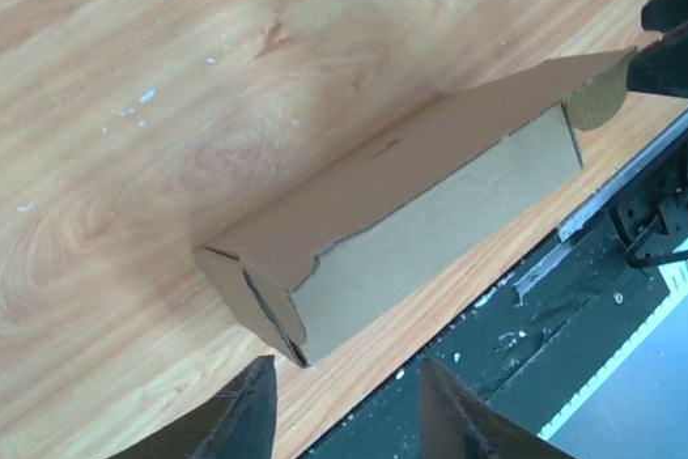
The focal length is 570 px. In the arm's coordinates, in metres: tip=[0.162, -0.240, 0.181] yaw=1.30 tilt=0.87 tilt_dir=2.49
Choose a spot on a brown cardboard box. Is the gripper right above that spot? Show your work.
Brown cardboard box: at (315, 263)
Where the gripper would land: (214, 300)
Gap right in the image ≈ 0.010 m
Gap up in the image ≈ 0.025 m
Image right, in the arm's axes = (cos(yaw), sin(yaw)) = (cos(1.30), sin(1.30)) = (0.267, 0.964)
Image up, in the arm's axes = (-sin(yaw), cos(yaw)) = (-0.964, 0.267)
Move = gap right * image right + gap up * image up = 0.010 * (0.267, 0.964) + 0.025 * (-0.964, 0.267) = (-0.021, 0.016) m
Goal = tip + move = (0.162, -0.240) + (-0.021, 0.016) = (0.141, -0.224) m
Distance to move = sqrt((-0.021)^2 + 0.016^2) = 0.026 m
Lined up (within 0.02 m)? 0.026 >= 0.02, so no
